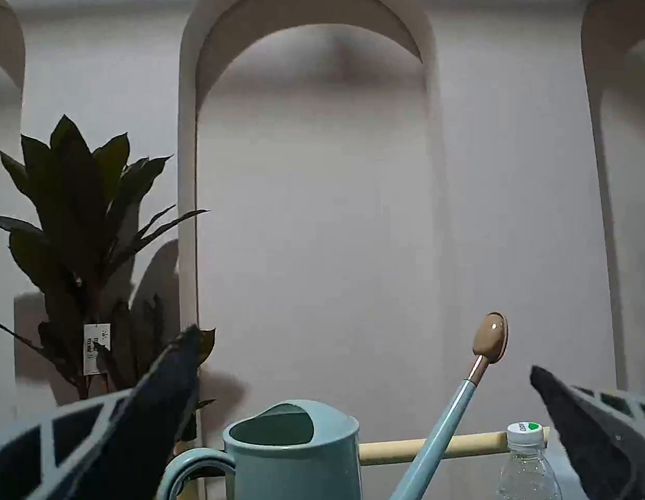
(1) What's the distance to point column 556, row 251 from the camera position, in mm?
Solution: roughly 1472 millimetres
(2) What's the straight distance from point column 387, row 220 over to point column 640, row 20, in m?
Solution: roughly 1.325 metres
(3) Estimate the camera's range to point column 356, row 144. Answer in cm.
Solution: roughly 169.4 centimetres
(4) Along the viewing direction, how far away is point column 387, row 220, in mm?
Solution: roughly 1660 millimetres
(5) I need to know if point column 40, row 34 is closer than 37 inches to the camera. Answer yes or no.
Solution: no
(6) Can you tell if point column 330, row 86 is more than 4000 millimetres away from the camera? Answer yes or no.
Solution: no
